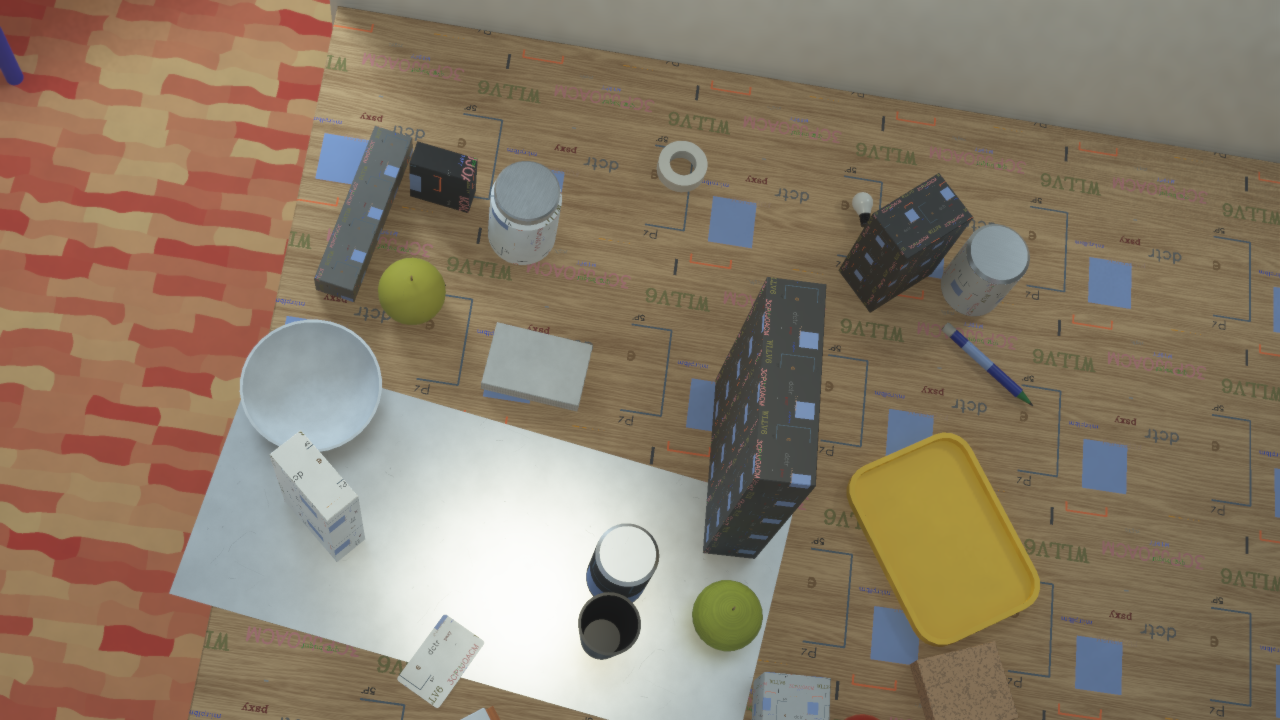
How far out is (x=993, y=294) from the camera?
192.3 cm

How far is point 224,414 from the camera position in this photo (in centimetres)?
260.6

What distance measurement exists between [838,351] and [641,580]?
1.329 ft

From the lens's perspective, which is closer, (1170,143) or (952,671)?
(952,671)

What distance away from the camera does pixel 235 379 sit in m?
2.626

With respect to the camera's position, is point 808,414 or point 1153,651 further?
point 1153,651

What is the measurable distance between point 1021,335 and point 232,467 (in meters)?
0.918

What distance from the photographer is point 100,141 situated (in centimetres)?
272.9

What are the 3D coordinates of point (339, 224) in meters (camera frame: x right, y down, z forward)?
(-0.338, -0.152, 1.900)

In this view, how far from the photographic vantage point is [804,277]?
1.985m

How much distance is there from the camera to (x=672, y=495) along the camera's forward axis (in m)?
1.880

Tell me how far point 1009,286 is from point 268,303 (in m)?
1.263

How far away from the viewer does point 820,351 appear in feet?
5.296

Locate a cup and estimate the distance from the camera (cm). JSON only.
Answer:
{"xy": [608, 625], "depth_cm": 182.0}

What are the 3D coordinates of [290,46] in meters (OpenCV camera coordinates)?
(-0.584, -0.524, 2.823)

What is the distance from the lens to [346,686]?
1.772 metres

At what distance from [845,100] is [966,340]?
0.337 meters

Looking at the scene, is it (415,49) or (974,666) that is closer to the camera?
(974,666)
